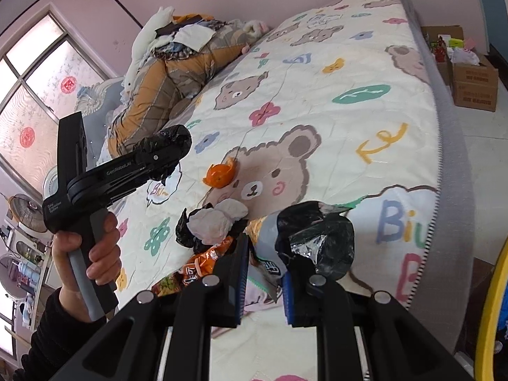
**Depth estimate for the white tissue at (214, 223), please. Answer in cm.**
28.4 centimeters.

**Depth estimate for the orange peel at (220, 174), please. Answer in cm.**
38.5 centimeters.

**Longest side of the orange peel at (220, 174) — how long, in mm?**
69 millimeters.

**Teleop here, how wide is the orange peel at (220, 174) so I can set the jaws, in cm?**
4.5 centimeters.

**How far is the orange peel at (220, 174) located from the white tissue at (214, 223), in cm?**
12.4 centimeters.

